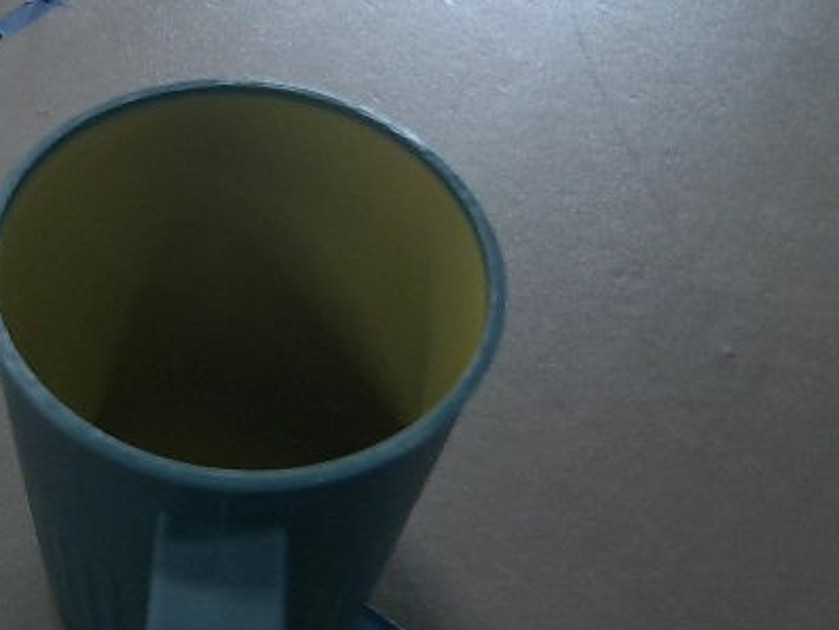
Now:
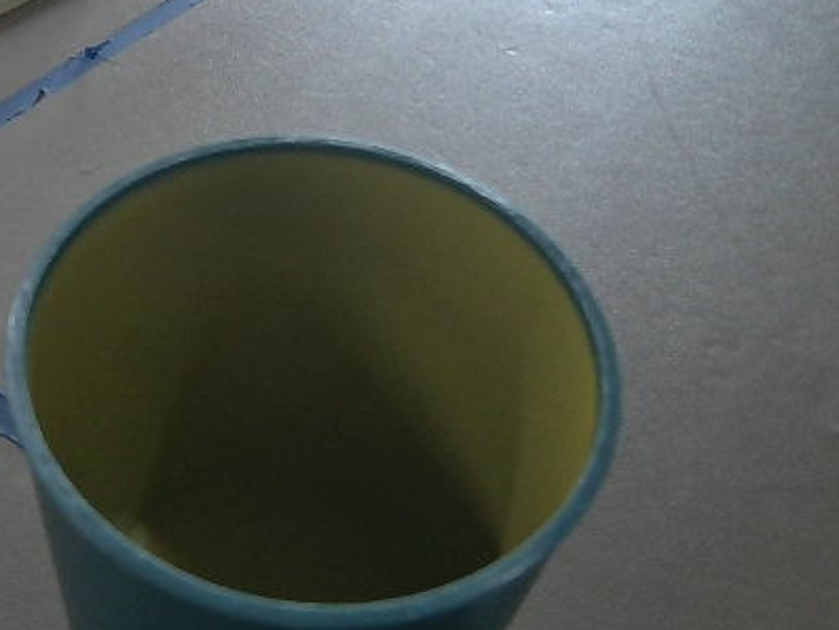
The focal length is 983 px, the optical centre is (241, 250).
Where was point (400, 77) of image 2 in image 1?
[343, 24]
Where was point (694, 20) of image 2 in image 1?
out of view
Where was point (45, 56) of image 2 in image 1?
[1, 0]
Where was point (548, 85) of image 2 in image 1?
[482, 34]
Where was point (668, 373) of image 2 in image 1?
[579, 300]
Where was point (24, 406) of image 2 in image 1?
out of view
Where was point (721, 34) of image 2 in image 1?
out of view
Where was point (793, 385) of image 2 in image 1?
[690, 311]
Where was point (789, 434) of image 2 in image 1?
[683, 354]
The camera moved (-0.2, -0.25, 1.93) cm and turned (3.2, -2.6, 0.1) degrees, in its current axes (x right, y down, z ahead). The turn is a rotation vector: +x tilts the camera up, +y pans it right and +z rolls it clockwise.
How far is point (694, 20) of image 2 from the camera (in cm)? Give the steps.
In image 1: out of view, so can't triangulate
Depth ≈ 38.2 cm
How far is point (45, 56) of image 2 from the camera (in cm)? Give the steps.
In image 1: (1, 0)
Lens distortion: small
With the camera's turn undone = (1, 0) rotated by (-3.2, 2.6, -0.1) degrees = (50, 60)
Disparity in x = 50 − 45 = 5 px, too small to triangulate
Depth ≈ 34.3 cm
